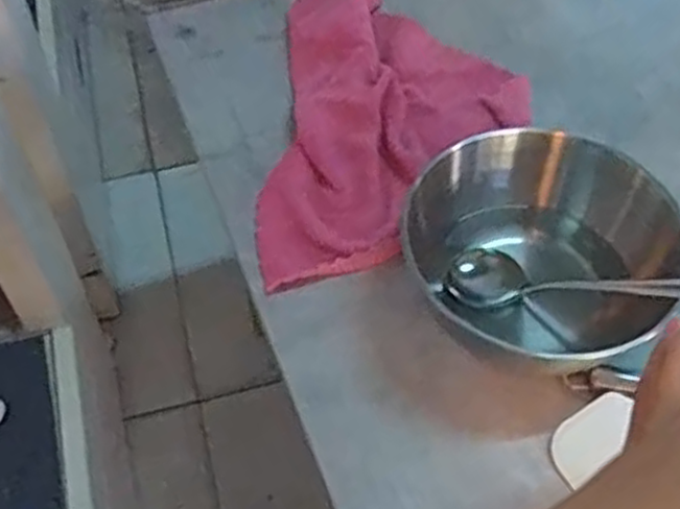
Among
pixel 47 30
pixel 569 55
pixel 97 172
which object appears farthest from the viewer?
pixel 97 172

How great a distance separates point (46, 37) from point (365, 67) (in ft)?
1.953

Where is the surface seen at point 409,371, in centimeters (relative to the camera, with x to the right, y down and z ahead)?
(4.2, 7.1, 48.5)

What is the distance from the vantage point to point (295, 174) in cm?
57.0

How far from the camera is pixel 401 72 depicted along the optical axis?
0.642 meters

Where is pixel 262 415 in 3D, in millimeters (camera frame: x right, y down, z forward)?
(-95, 197, 977)

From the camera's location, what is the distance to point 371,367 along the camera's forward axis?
48.7 cm

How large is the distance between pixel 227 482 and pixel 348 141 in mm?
516

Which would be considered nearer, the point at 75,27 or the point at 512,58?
the point at 512,58

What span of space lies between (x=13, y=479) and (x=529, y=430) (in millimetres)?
438

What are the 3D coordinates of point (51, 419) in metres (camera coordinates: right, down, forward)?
(-0.247, 0.142, 0.681)

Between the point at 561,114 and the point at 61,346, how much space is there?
18.39 inches

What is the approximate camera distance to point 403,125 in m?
0.599

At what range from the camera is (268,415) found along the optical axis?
3.196 feet

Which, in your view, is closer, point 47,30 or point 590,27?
point 590,27

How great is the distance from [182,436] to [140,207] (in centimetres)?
41.0

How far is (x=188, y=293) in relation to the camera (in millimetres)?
1083

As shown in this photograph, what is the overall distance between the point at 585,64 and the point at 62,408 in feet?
1.743

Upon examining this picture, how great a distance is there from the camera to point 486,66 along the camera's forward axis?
0.661 metres

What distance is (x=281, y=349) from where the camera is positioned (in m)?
0.493

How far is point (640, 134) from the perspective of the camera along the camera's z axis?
1.934ft

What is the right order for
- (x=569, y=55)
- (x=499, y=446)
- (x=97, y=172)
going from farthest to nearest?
1. (x=97, y=172)
2. (x=569, y=55)
3. (x=499, y=446)

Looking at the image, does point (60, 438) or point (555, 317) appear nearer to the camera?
point (555, 317)
